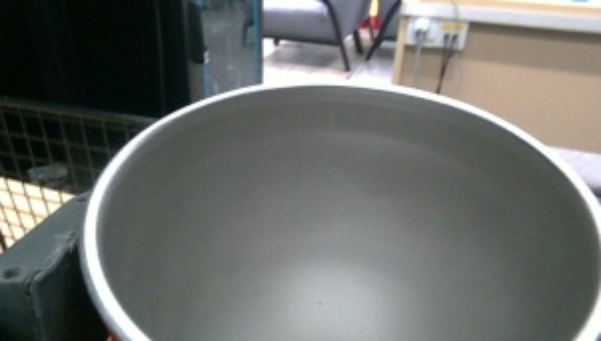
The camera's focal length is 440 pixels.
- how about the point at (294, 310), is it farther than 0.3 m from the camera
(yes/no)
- no
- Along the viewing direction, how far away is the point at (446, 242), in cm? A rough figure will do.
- approximately 11 cm
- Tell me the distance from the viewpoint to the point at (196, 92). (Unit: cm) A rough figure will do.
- approximately 137 cm
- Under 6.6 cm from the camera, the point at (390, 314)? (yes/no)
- no
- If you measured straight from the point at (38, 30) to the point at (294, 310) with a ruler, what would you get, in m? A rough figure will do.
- approximately 1.37 m
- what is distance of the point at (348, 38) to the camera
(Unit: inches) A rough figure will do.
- approximately 142 in
